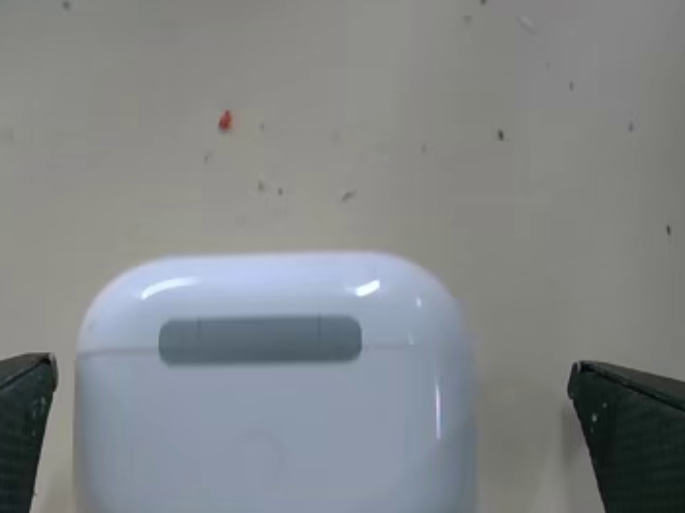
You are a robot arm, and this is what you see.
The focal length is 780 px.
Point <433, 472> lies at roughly 9 cm from the camera.
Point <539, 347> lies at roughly 11 cm from the camera.
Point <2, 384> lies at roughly 8 cm from the camera.
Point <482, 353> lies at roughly 11 cm from the camera.
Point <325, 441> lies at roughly 9 cm from the camera.
